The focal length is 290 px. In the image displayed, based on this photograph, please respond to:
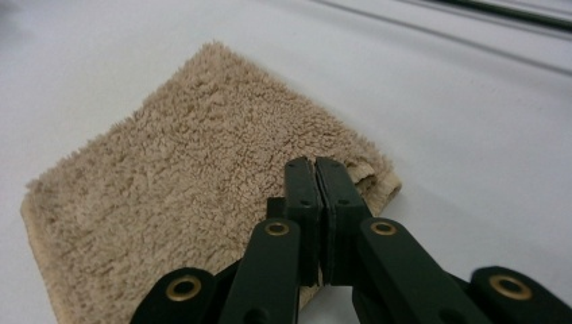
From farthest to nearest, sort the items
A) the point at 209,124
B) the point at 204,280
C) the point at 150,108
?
the point at 150,108 → the point at 209,124 → the point at 204,280

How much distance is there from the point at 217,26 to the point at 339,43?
8.9 centimetres

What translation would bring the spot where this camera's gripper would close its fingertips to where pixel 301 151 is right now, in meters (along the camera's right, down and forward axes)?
(-0.002, -0.010, 0.006)

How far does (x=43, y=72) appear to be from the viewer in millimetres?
220

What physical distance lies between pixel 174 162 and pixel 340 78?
9.5 centimetres

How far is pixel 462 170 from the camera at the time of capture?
120 mm

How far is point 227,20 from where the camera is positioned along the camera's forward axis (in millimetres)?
204

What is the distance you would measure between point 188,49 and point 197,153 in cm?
10.0

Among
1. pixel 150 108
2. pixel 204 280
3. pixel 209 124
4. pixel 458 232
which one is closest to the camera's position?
pixel 204 280

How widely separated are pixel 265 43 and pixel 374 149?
101 millimetres

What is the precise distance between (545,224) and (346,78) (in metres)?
0.104

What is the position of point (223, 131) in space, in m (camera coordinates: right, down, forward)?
(-0.029, -0.014, 0.137)

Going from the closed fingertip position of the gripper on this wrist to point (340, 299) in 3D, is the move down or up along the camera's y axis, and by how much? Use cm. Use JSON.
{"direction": "down", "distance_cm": 4.0}

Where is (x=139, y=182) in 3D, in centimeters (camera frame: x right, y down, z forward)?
(-6.4, 0.9, 12.9)

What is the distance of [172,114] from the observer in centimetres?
15.9

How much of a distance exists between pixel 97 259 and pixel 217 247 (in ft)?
0.155

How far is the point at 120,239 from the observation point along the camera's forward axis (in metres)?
0.112

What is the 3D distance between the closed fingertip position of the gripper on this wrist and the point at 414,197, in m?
0.045

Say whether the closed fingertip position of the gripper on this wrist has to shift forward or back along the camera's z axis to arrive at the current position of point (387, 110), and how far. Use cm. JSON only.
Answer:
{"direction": "forward", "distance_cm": 2.9}

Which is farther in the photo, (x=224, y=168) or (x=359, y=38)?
(x=359, y=38)

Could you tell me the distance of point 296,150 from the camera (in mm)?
119

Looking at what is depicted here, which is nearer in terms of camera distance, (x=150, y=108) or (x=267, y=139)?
(x=267, y=139)

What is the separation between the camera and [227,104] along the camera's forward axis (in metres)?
0.149

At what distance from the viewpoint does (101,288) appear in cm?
9.9

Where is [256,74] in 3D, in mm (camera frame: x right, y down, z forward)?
(-16, -47, 160)

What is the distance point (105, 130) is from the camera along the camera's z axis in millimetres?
174

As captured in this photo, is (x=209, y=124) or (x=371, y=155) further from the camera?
(x=209, y=124)
